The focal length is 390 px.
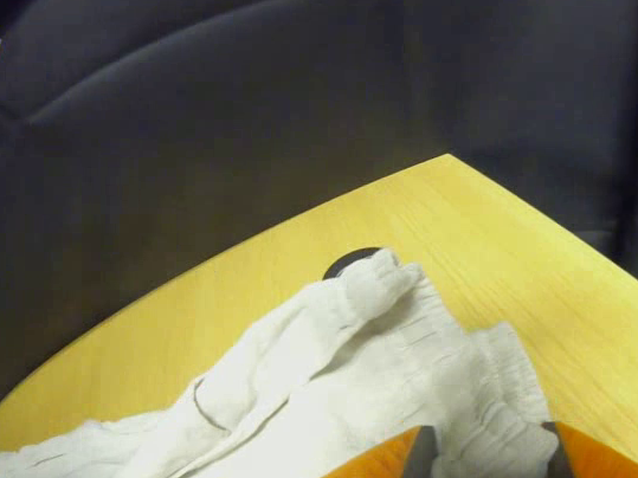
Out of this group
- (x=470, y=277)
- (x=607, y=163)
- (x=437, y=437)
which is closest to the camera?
(x=437, y=437)

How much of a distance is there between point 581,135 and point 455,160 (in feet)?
0.483

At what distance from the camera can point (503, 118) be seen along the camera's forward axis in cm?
33.1

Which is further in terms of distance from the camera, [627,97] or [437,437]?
[627,97]

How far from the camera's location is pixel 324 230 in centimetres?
34.8

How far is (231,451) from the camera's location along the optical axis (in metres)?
0.167

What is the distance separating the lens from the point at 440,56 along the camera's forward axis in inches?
11.27

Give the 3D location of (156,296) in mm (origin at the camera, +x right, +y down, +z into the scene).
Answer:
(-179, 60, 376)

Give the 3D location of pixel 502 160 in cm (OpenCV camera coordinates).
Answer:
(19.3, -10.2, 37.1)

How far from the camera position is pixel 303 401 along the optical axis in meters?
0.167

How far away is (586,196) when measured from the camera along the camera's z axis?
14.86 inches

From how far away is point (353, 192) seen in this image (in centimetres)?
38.7

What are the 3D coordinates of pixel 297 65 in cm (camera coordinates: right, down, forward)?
(-3.1, -15.3, 27.7)

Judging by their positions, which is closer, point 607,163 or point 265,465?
point 265,465

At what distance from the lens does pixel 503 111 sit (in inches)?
12.80

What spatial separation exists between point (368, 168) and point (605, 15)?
29.6 centimetres

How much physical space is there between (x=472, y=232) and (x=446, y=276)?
0.179 ft

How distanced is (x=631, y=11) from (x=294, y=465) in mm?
485

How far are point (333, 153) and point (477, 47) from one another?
16.9 centimetres

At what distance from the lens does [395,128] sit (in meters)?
0.339

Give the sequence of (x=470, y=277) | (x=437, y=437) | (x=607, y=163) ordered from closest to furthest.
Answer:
(x=437, y=437) → (x=470, y=277) → (x=607, y=163)

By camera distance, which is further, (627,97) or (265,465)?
(627,97)

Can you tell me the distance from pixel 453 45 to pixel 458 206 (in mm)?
165
